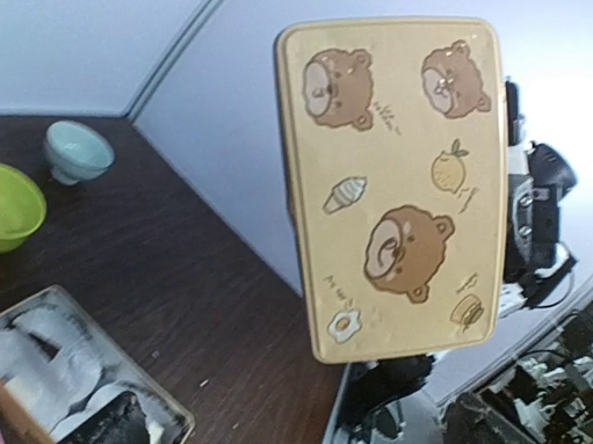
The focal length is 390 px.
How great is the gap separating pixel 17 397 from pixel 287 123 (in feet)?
0.989

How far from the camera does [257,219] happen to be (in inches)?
33.20

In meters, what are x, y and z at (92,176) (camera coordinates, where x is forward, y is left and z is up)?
(0.504, 0.292, 0.064)

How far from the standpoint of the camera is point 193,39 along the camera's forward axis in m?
0.806

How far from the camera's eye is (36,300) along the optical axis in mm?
304

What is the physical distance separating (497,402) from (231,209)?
1126mm

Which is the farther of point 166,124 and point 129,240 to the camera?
point 166,124

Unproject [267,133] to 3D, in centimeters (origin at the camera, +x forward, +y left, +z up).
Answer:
(80.3, 6.1, 18.5)

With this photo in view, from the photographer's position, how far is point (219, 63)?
800 millimetres

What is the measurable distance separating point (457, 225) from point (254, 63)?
69.6 centimetres

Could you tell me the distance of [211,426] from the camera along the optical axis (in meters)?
0.394

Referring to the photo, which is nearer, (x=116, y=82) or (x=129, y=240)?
(x=129, y=240)

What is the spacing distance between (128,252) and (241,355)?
0.216 metres

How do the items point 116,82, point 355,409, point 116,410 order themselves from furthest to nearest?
point 116,82 → point 355,409 → point 116,410

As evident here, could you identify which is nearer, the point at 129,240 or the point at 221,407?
the point at 221,407

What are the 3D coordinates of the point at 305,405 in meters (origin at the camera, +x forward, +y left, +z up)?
(0.532, -0.014, -0.269)

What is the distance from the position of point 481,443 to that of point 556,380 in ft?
4.661

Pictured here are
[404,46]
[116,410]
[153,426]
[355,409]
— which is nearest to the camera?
[116,410]

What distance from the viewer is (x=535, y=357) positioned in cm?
71.1

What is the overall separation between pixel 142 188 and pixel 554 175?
62.0 cm

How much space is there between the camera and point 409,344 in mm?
216

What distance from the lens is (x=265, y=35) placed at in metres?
0.764

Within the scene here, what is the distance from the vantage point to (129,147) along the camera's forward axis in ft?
2.382
